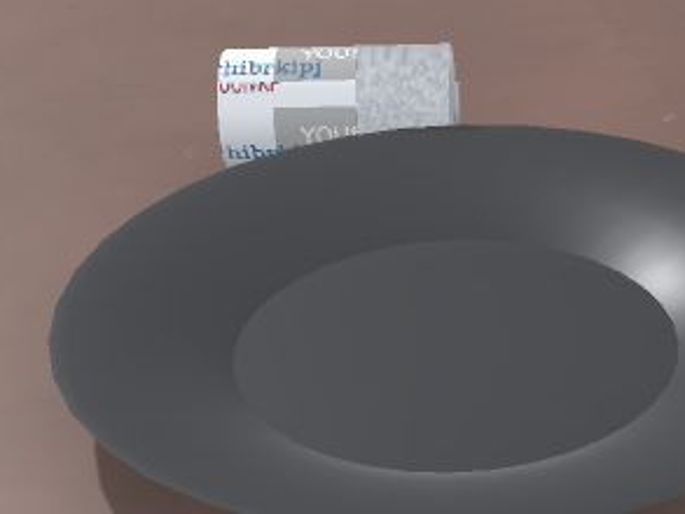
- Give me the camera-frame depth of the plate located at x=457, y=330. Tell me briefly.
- Maybe 16.0 inches.
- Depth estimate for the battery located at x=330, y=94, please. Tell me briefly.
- Close to 18.2 inches.
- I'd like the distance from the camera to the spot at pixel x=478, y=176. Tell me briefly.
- Maybe 17.6 inches.
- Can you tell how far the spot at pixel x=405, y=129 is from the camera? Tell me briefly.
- It's about 18.1 inches away.
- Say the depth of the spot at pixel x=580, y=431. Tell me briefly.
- Somewhere near 14.7 inches.
